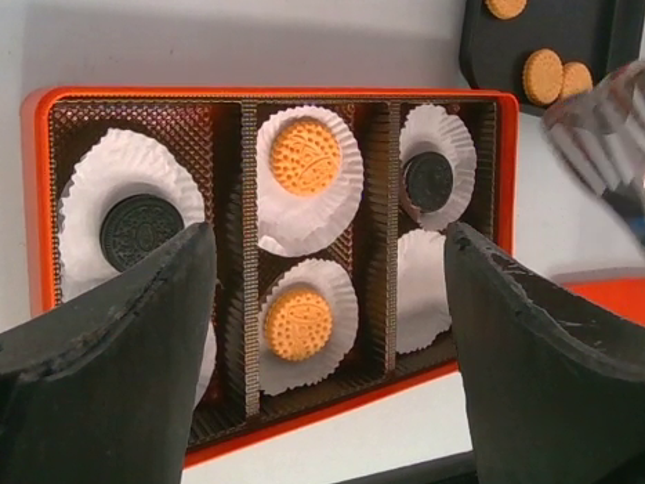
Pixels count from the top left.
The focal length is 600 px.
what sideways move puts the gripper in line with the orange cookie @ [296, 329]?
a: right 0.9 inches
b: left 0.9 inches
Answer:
b
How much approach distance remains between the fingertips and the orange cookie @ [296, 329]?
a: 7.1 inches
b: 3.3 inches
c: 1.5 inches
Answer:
b
